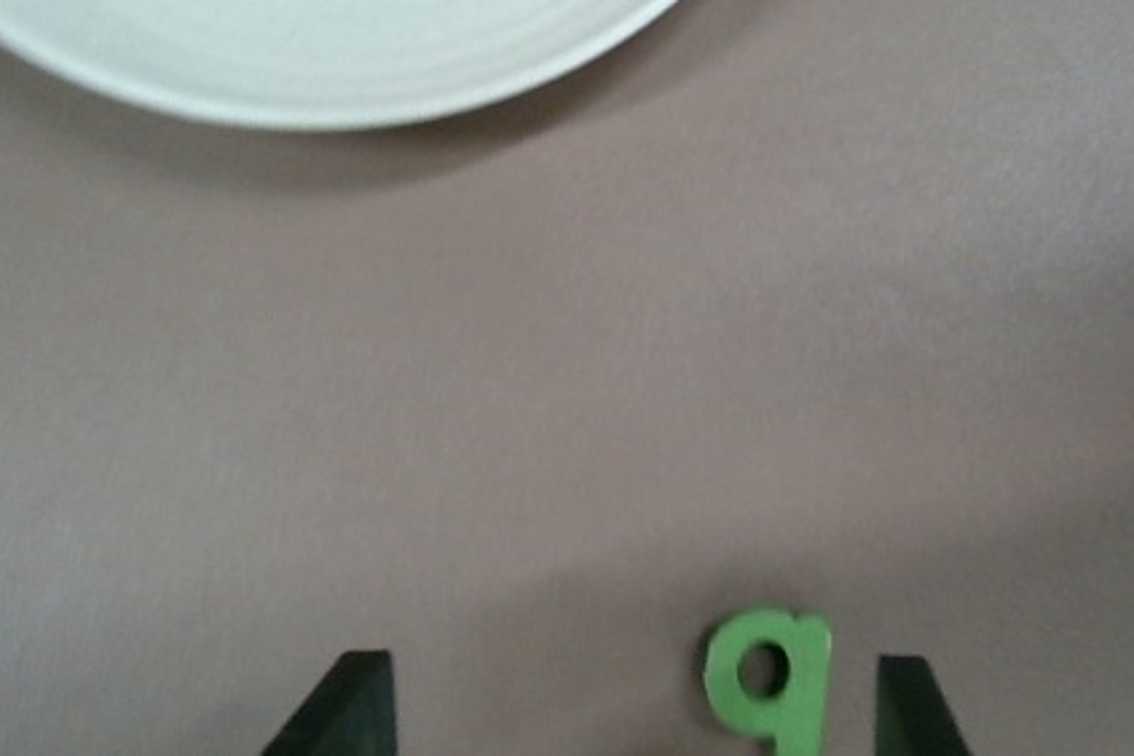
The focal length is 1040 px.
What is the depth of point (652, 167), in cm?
21.3
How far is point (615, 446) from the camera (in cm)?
20.8
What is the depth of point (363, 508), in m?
0.203
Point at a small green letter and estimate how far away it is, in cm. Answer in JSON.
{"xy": [786, 717], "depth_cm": 20.0}
